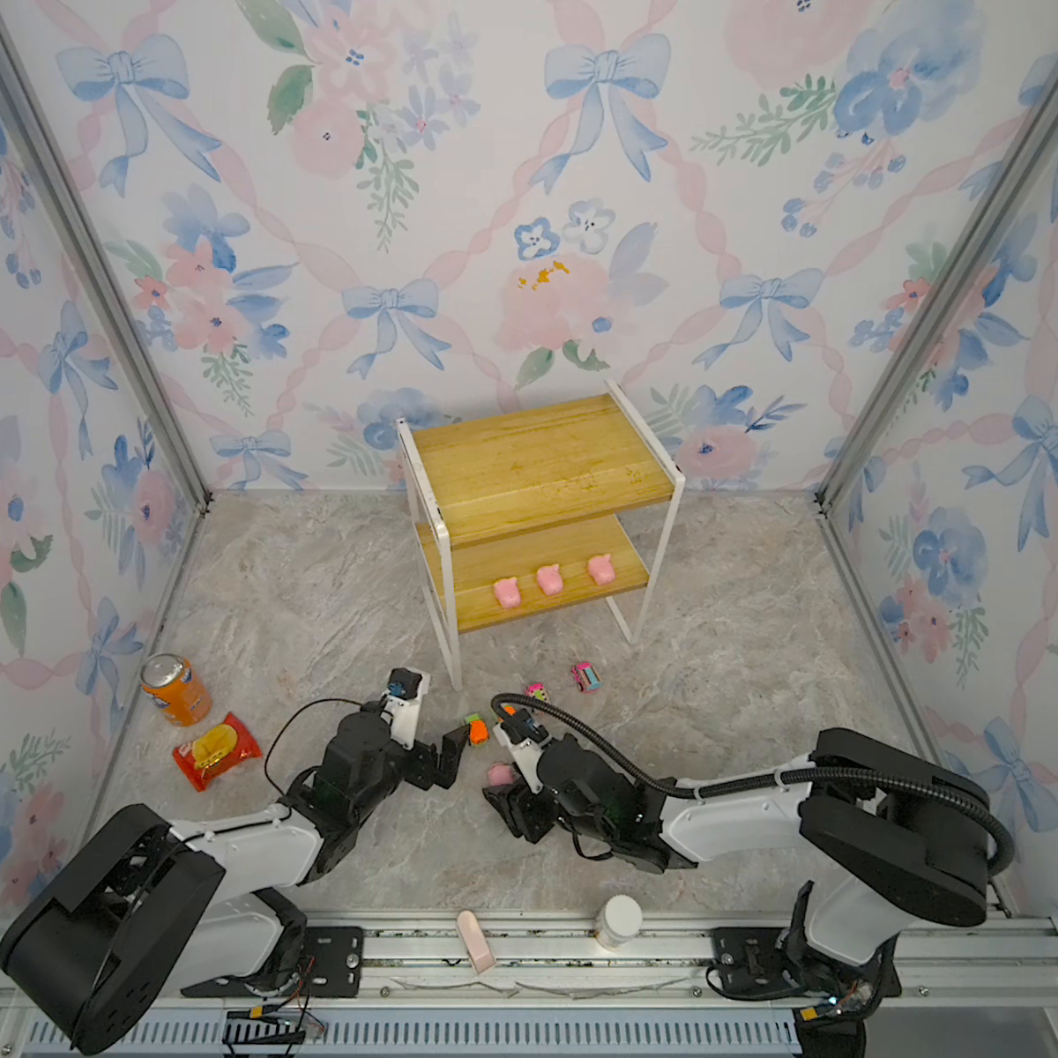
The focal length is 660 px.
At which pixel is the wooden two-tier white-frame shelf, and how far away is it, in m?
(519, 513), 0.749 m
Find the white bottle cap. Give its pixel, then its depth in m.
(620, 920), 0.716 m
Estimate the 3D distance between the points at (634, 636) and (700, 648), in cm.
10.9
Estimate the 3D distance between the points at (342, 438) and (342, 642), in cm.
37.3
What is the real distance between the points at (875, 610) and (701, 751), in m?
0.459
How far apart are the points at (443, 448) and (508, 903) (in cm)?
56.2
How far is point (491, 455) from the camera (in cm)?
81.2
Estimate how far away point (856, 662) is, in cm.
100.7
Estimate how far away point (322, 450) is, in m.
1.188
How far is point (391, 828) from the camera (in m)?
0.854
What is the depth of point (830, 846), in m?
0.469
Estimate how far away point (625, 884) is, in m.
0.813
